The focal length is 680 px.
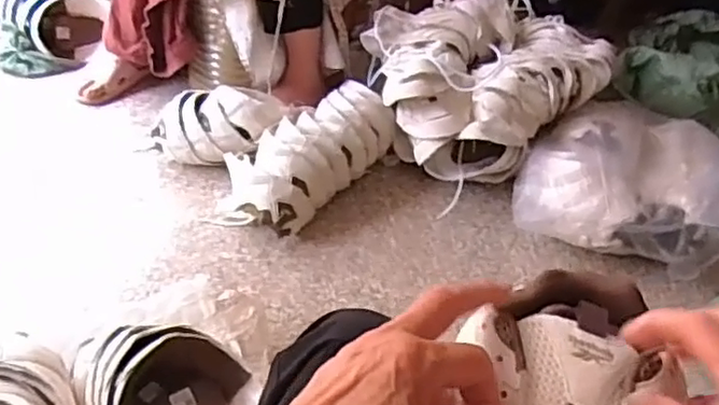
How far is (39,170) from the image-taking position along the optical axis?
1.278 metres

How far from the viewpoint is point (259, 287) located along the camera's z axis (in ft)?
3.478

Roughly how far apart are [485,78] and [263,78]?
0.433 m

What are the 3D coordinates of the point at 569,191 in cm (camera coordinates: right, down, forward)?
(34.7, -1.9, 112.8)

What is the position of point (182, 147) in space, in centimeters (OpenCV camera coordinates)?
(-32.1, -10.1, 124.3)

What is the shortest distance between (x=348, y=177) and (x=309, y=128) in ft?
0.366

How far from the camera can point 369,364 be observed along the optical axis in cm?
30.3

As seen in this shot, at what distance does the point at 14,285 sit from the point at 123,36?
59.6cm

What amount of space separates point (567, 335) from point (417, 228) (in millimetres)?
853

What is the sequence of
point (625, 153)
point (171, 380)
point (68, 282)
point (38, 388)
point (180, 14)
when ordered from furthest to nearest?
point (180, 14) > point (625, 153) > point (68, 282) > point (171, 380) > point (38, 388)

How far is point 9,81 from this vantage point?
1.443m

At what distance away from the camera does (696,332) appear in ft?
1.033

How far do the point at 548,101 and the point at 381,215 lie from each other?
35.8 centimetres

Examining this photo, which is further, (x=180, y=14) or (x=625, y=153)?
(x=180, y=14)

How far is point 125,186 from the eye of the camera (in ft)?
4.101

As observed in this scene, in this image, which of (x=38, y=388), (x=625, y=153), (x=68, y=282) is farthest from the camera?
(x=625, y=153)

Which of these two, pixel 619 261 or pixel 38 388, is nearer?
pixel 38 388

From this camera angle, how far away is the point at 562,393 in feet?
1.118

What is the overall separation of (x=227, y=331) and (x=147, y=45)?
700 mm

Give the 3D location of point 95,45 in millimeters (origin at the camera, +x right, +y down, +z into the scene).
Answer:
(-605, -359, 1569)

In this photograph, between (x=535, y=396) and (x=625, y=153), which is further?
(x=625, y=153)

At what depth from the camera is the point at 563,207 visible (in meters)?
1.130

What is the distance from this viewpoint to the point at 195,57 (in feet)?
4.632
